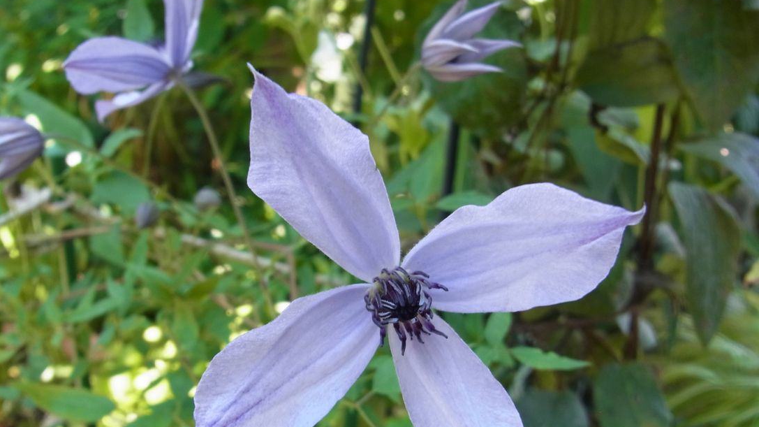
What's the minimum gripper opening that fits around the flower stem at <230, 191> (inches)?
0.1 inches
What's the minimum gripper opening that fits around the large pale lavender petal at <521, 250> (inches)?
1.1 inches
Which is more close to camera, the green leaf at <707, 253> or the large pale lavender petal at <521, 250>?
the large pale lavender petal
